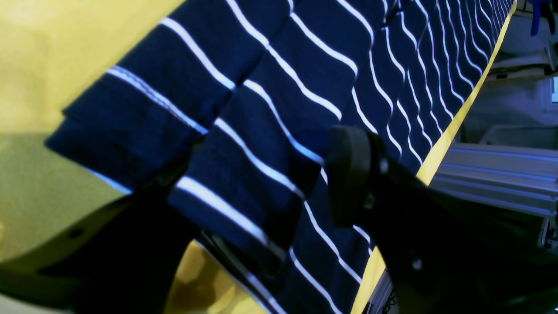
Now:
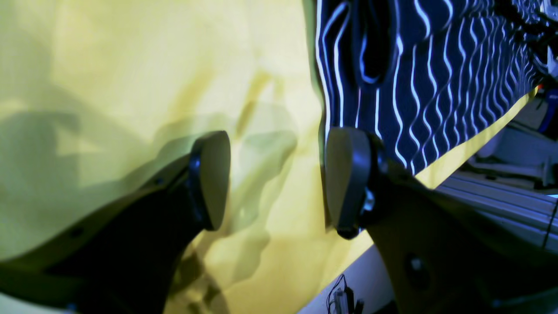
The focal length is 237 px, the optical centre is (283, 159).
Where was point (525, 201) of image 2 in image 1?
[530, 166]
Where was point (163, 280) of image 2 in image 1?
on the gripper
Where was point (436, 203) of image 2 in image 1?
on the gripper
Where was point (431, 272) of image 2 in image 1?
on the gripper
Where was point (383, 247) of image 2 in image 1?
on the gripper
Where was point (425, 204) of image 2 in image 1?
on the gripper
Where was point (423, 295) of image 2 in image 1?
on the gripper
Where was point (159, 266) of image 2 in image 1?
on the gripper
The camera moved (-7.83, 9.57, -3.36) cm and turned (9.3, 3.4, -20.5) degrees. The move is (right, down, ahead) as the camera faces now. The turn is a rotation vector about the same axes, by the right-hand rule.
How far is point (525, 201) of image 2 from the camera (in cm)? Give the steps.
Match in image 1: (530, 166)
Lens distortion: small
Corrected for the turn = (530, 166) rotated by (-9.3, -3.4, 20.5) degrees = (489, 286)
Disparity in y = 286 - 201 = 85 px
Pixels from centre = 286 - 159 = 127 px
Depth = (focal length × move down - pixels from centre × move ahead) / disparity = (237 × 9.57 - 127 × (-3.36)) / 85 = (2268.09 - (-426.72)) / 85 = 2694.81 / 85 = 31.7 cm
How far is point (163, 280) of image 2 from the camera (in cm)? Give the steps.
Match in image 1: it moves with the camera, so can't triangulate
Depth by eye ≈ 7.7 cm
